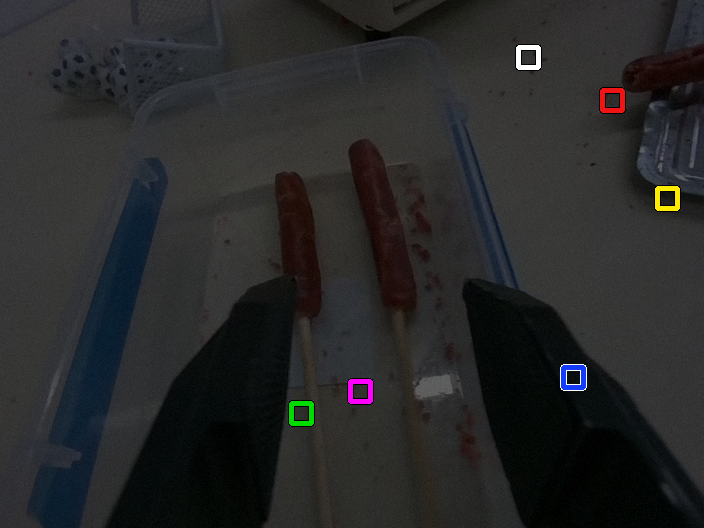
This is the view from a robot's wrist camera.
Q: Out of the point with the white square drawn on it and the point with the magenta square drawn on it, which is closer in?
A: The point with the magenta square drawn on it.
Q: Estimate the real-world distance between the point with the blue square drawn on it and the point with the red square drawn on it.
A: About 21.9 cm.
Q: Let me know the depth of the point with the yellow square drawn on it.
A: About 18.1 cm.
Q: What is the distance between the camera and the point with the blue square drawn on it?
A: About 6.2 cm.
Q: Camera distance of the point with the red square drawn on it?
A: About 22.3 cm.
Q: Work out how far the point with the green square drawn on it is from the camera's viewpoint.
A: About 16.3 cm.
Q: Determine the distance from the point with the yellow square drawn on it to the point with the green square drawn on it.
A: About 17.7 cm.
